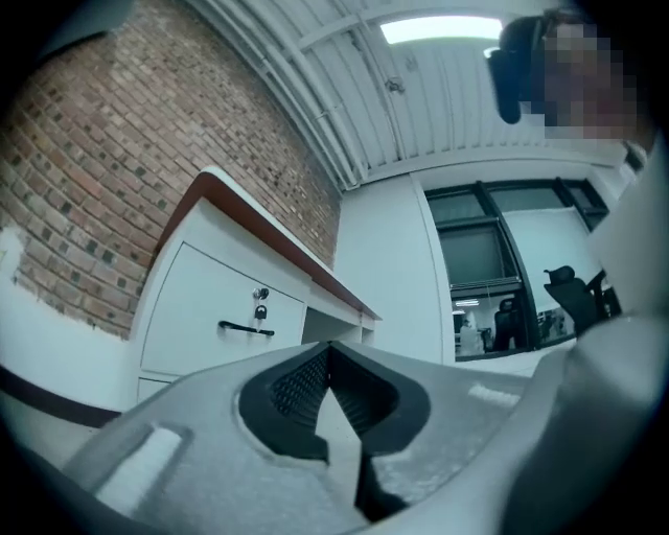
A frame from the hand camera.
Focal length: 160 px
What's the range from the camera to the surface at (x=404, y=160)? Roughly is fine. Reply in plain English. The surface at (x=404, y=160) has a depth from the camera of 196 cm.
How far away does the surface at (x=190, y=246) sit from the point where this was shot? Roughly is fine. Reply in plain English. Looking through the camera, the surface at (x=190, y=246) is about 18 cm away.
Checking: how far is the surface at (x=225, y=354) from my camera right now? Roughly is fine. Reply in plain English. The distance between the lens and the surface at (x=225, y=354) is 20 cm.
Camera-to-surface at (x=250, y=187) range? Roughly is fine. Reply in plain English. The distance between the lens and the surface at (x=250, y=187) is 90 cm.
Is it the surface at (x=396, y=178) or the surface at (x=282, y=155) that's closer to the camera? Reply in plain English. The surface at (x=396, y=178) and the surface at (x=282, y=155) differ in depth, and the closer of them is the surface at (x=282, y=155).
